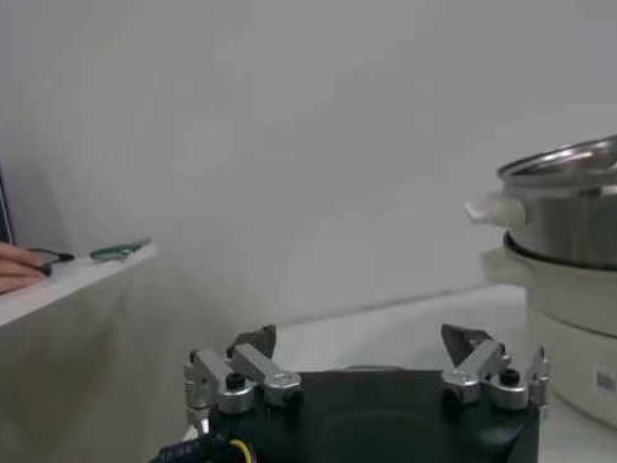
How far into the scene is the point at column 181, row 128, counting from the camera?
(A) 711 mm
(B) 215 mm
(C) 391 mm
A

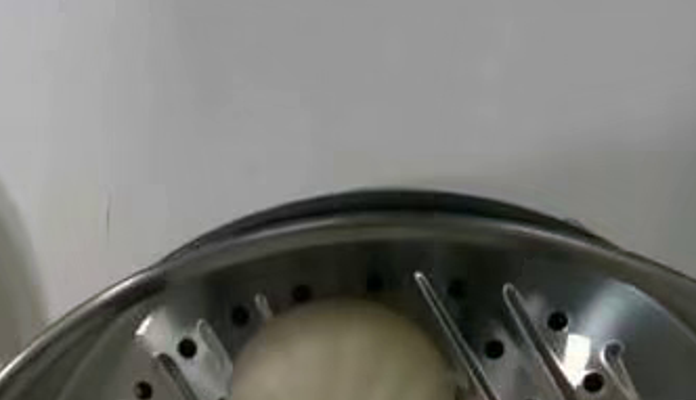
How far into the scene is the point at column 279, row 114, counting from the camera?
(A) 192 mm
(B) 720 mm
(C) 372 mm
C

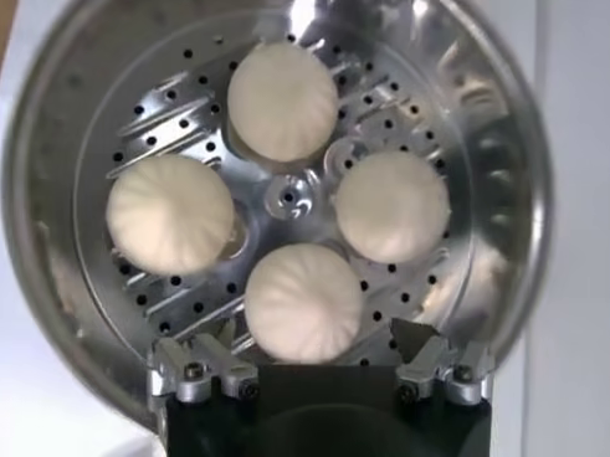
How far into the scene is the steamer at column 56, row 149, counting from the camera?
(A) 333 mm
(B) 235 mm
B

